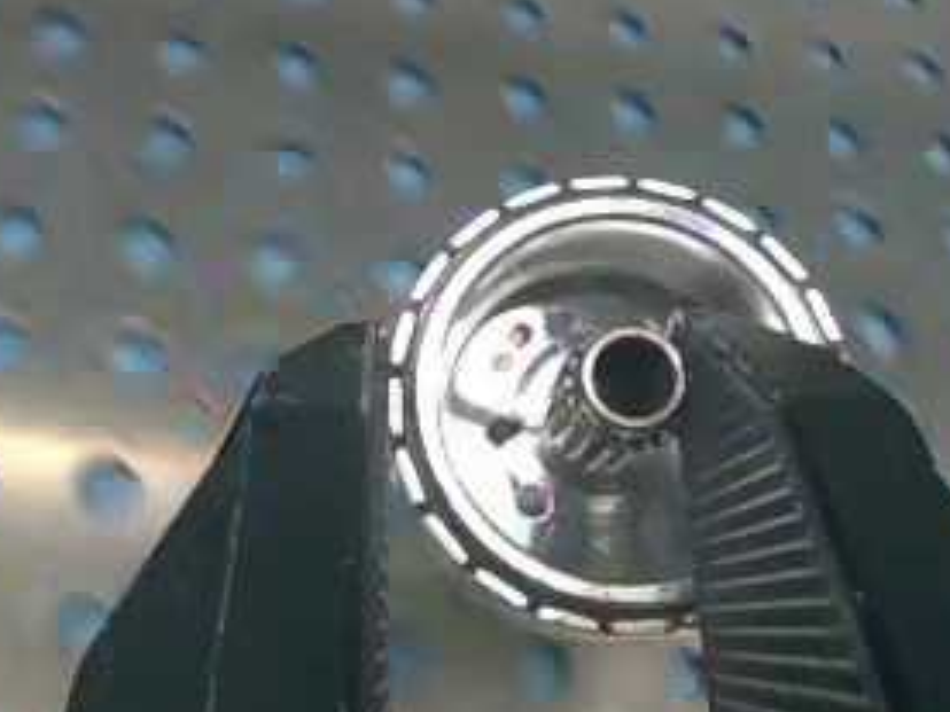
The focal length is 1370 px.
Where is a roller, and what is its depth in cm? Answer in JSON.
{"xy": [614, 400], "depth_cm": 10.8}
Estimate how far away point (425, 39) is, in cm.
20.5
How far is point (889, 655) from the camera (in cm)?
6.3
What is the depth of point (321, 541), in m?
0.071
